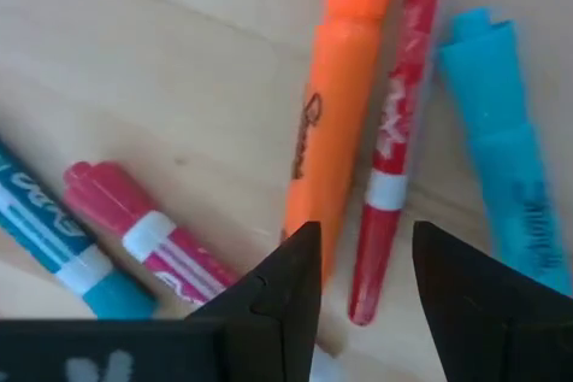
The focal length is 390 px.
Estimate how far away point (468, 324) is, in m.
0.07
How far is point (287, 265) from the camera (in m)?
0.08
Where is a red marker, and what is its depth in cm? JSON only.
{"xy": [105, 194], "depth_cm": 12.9}
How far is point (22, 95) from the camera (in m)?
0.14
